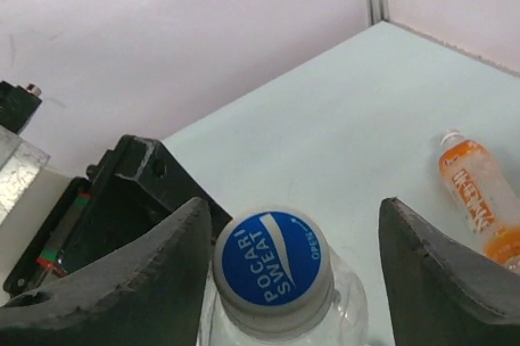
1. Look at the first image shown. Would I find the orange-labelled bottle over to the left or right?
right
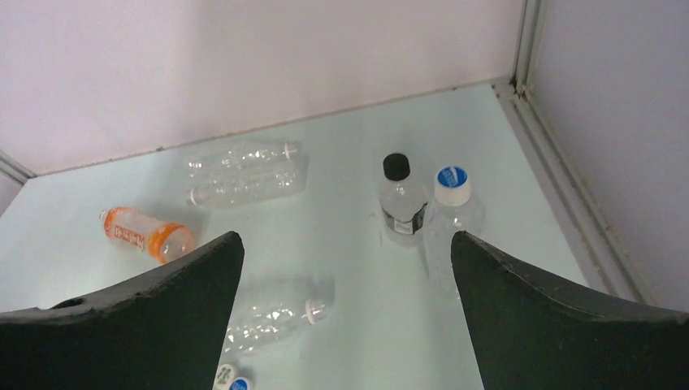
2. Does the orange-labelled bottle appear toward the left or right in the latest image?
left
